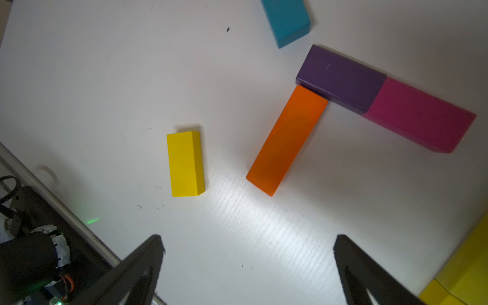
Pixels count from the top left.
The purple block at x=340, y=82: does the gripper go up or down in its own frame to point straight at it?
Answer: up
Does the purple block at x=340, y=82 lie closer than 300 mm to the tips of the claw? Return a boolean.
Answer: True
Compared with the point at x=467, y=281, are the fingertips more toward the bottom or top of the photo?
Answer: Top
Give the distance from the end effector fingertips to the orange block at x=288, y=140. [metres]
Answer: 0.087
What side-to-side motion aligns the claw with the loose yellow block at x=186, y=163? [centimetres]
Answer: 5.9 to the left
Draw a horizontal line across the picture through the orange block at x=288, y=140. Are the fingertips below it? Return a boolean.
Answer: True
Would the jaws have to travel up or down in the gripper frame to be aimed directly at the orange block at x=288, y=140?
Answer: up
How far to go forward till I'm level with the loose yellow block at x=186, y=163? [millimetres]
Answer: 84
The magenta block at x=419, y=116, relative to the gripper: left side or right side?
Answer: right
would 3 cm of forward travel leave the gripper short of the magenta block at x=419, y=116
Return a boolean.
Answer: True
